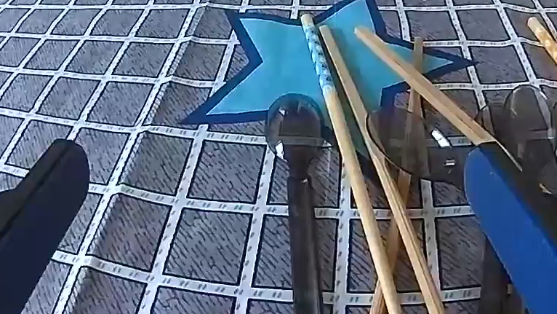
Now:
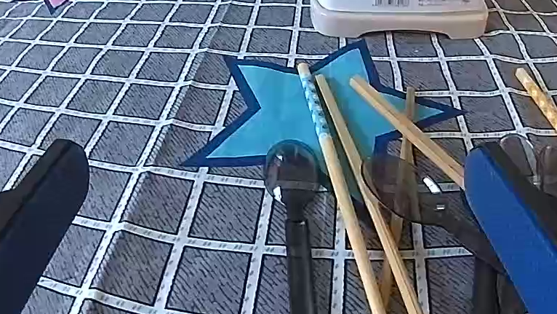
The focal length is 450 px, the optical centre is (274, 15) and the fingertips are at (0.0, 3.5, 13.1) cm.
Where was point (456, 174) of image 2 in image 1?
[466, 128]
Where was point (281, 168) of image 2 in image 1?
[284, 123]
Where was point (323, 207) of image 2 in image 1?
[327, 164]
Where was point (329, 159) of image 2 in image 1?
[333, 113]
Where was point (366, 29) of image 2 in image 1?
out of view
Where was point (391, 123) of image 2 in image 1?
[398, 74]
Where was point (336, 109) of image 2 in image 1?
[341, 61]
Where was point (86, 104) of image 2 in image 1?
[85, 65]
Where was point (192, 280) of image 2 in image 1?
[190, 243]
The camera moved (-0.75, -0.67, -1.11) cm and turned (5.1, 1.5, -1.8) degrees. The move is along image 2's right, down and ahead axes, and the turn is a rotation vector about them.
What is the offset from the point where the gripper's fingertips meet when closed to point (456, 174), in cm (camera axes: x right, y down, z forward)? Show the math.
In image 1: (466, 128)
Lens distortion: too large to triangulate
Depth ≈ 21.5 cm
Right of the camera ≈ 9.7 cm
Down from the camera ≈ 8.5 cm
From the fingertips = (right, down, depth) - fingertips = (9.7, 8.5, 21.5) - (0.0, 3.5, 13.1) = (9.7, 5.0, 8.4) cm
If I closed now, would that point be between the fingertips? no
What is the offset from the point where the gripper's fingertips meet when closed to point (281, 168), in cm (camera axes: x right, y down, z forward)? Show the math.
In image 1: (284, 123)
Lens distortion: too large to triangulate
Depth ≈ 24.4 cm
Right of the camera ≈ 0.4 cm
Down from the camera ≈ 8.7 cm
From the fingertips = (right, down, depth) - fingertips = (0.4, 8.7, 24.4) - (0.0, 3.5, 13.1) = (0.4, 5.2, 11.3) cm
If I closed now, would that point be between the fingertips? no
